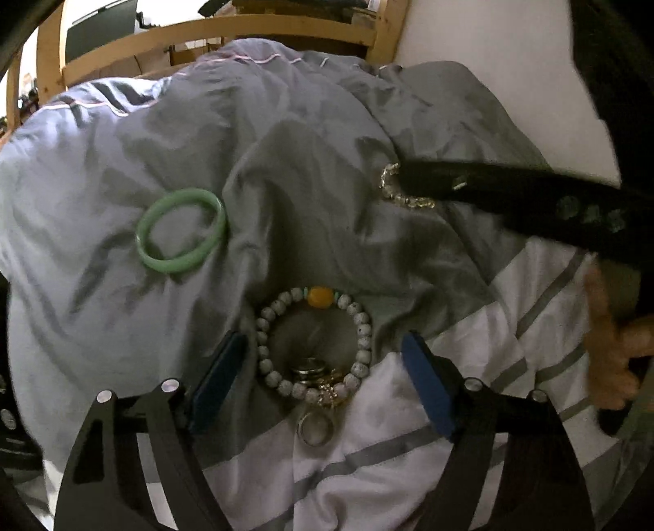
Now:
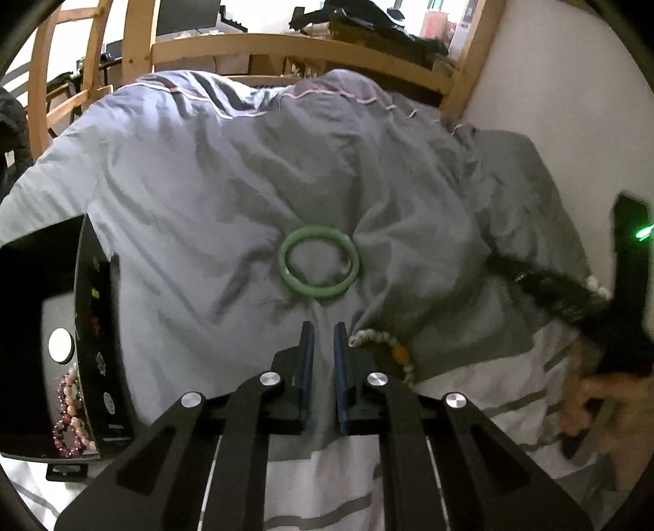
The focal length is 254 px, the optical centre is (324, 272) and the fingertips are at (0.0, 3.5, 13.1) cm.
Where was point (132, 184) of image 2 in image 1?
[26, 205]
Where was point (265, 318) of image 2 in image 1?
[117, 309]
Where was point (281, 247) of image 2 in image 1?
[138, 225]
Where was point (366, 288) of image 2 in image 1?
[231, 247]
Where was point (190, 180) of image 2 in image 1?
[73, 185]
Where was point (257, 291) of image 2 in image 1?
[111, 280]
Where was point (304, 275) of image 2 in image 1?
[160, 249]
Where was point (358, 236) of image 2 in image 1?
[226, 189]
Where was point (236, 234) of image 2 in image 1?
[100, 224]
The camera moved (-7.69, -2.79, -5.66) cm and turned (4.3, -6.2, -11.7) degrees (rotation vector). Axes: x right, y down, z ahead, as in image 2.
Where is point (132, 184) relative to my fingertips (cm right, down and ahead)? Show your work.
Same point in image 1: (26, 205)
Lens distortion: too large to triangulate
Depth ≈ 21.0 cm
Right of the camera ≈ -21.7 cm
Down from the camera ≈ -9.9 cm
Offset = (right, down, depth) - fingertips = (-21.7, -9.9, 21.0) - (0.0, 3.5, 13.1) = (-21.7, -13.4, 7.9) cm
Between the fingers? no
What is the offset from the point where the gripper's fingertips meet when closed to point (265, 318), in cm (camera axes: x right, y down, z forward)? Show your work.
Same point in image 1: (117, 309)
Lens distortion: too large to triangulate
Depth ≈ 18.8 cm
Right of the camera ≈ -4.6 cm
Down from the camera ≈ 3.5 cm
Offset = (right, down, depth) - fingertips = (-4.6, 3.5, 18.8) - (0.0, 3.5, 13.1) = (-4.6, 0.0, 5.7) cm
Between the fingers? no
